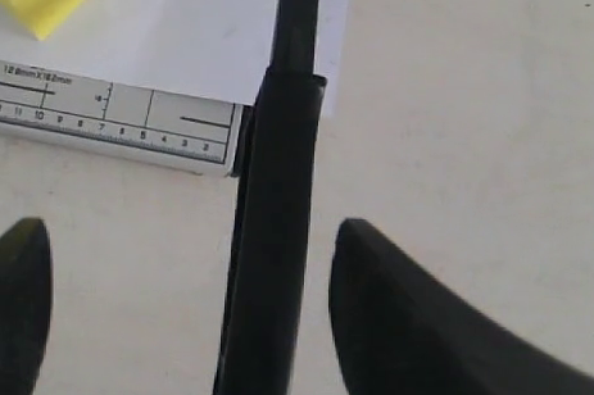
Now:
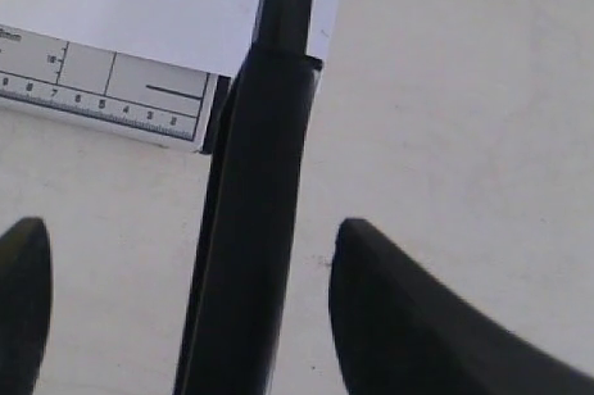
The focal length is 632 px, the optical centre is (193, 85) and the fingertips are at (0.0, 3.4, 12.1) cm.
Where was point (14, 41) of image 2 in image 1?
[66, 84]
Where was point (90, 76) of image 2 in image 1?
[132, 111]
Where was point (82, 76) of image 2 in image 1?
[125, 111]
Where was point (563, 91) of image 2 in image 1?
[559, 109]
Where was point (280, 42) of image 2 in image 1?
[289, 66]
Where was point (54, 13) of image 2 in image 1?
[99, 59]
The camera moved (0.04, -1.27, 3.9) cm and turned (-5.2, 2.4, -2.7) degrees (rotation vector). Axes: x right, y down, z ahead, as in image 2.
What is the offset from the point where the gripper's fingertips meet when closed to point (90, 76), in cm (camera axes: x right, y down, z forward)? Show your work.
Match in image 1: (132, 111)
Lens distortion: small
Without the rotation = (132, 111) rotated by (5.2, -2.4, 2.7) degrees = (105, 50)
Disparity in y = 50 - 76 = -26 px
Pixels from centre = 50 - 85 = -35 px
Depth = (focal length · move down - pixels from centre · move ahead) / disparity = (632 · (-1.27) - (-35) · 3.9) / (-26) = (-802.64 - (-136.5)) / (-26) = -666.14 / (-26) = 25.6 cm
Right of the camera = (x - centre x) · depth / focal length = (90 - 193) · 25.6 / 632 = -4.2 cm
Down from the camera = (y - centre y) · depth / focal length = (76 - 85) · 25.6 / 632 = -0.4 cm
Offset = (right, down, depth) - fingertips = (-4.2, -0.4, 25.6) - (0.0, 3.4, 12.1) = (-4.2, -3.8, 13.5) cm
Would the fingertips close on that exact spot? no
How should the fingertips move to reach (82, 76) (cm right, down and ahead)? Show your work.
Match in image 1: (125, 111)
Lens distortion: small
Without the rotation = (125, 111) rotated by (5.2, -2.4, 2.7) degrees = (98, 50)
Disparity in y = 50 - 76 = -26 px
Pixels from centre = 50 - 85 = -35 px
Depth = (focal length · move down - pixels from centre · move ahead) / disparity = (632 · (-1.27) - (-35) · 3.9) / (-26) = (-802.64 - (-136.5)) / (-26) = -666.14 / (-26) = 25.6 cm
Right of the camera = (x - centre x) · depth / focal length = (82 - 193) · 25.6 / 632 = -4.5 cm
Down from the camera = (y - centre y) · depth / focal length = (76 - 85) · 25.6 / 632 = -0.4 cm
Offset = (right, down, depth) - fingertips = (-4.5, -0.4, 25.6) - (0.0, 3.4, 12.1) = (-4.5, -3.8, 13.5) cm
Would the fingertips close on that exact spot? no
